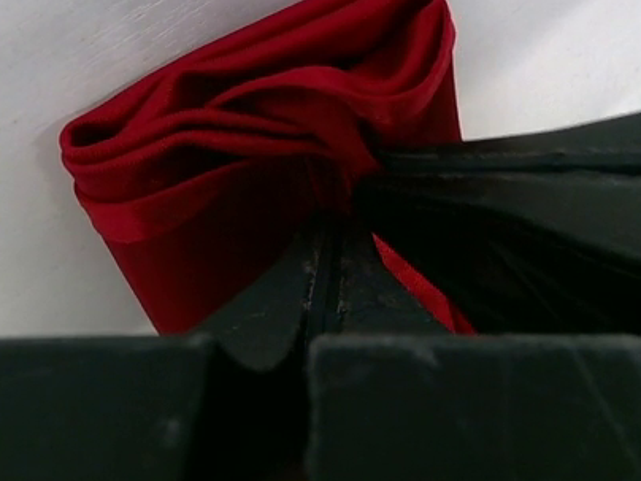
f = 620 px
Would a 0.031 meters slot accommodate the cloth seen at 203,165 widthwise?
No
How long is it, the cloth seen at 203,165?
0.082 meters
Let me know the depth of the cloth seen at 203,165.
0.118 meters
